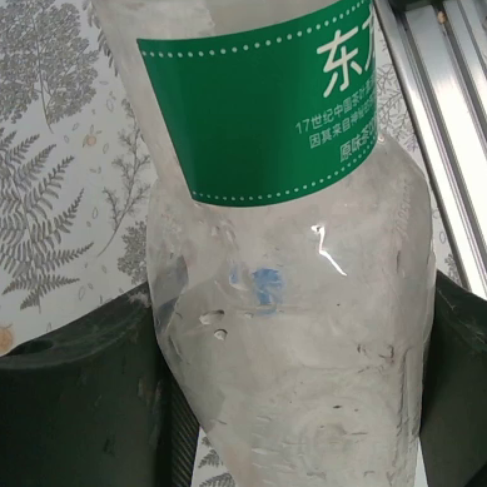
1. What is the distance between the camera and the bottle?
~78mm
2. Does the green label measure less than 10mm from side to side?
no
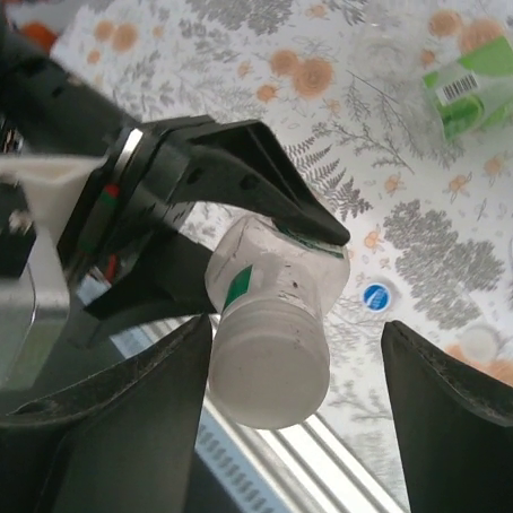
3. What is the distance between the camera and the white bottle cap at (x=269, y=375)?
~144mm
